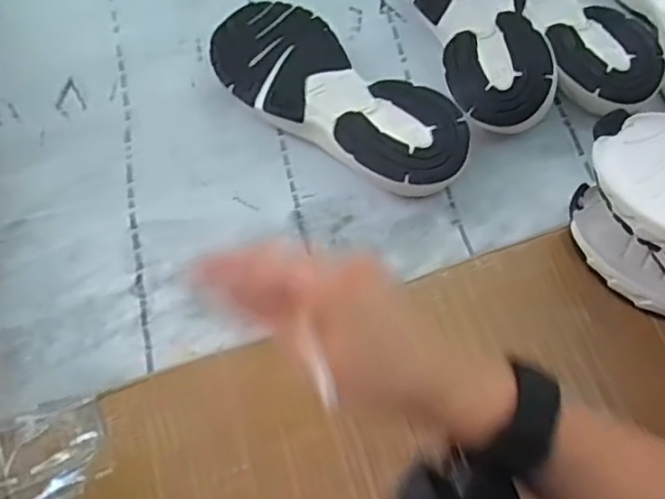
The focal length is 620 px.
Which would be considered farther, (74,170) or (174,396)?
(74,170)

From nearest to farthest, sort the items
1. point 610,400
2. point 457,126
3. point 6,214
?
point 610,400 → point 457,126 → point 6,214

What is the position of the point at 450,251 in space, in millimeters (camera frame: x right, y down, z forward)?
(95, 2, 485)

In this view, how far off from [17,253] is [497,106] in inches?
15.65

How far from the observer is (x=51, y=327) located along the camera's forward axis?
50.7 centimetres

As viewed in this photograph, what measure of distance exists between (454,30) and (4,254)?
411mm

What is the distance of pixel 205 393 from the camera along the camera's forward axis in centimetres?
42.8

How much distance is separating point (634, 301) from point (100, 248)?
16.30 inches

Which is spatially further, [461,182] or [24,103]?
[24,103]

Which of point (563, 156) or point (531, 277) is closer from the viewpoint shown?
point (531, 277)

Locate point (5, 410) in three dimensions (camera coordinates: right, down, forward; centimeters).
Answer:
(-21.8, 10.9, 47.7)

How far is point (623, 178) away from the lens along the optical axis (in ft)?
1.242

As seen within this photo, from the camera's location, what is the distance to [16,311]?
0.516 meters

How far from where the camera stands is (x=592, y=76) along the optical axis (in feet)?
1.608

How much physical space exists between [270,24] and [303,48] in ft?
0.143

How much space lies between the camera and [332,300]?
276 millimetres

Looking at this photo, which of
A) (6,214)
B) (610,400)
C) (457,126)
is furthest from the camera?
(6,214)

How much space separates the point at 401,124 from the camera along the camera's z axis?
1.599 ft

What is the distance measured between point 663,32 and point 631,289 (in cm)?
27.9

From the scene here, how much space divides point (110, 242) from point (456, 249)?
10.82 inches

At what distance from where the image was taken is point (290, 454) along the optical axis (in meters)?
0.412

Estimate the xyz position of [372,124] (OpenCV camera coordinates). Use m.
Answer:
(0.034, -0.101, 0.495)

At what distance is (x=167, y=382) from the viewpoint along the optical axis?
431mm
